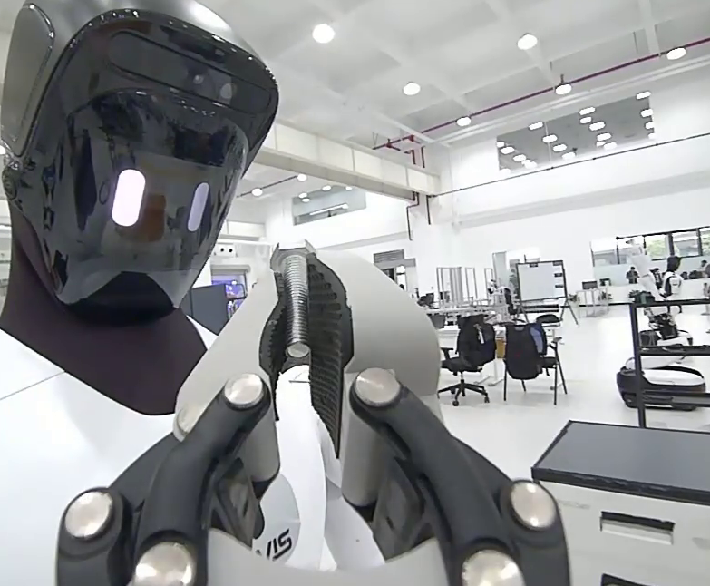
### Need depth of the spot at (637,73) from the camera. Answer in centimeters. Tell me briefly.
Measured from the camera, the spot at (637,73) is 575.4cm away.

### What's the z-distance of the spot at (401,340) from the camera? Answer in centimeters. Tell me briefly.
The z-distance from the camera to the spot at (401,340) is 10.2cm.

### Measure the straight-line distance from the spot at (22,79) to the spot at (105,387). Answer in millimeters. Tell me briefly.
The spot at (105,387) lies at a distance from the spot at (22,79) of about 198mm.

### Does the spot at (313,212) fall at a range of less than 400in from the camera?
yes

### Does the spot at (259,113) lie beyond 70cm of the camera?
no

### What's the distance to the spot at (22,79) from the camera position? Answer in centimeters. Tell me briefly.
In camera coordinates, the spot at (22,79) has a depth of 24.3cm.

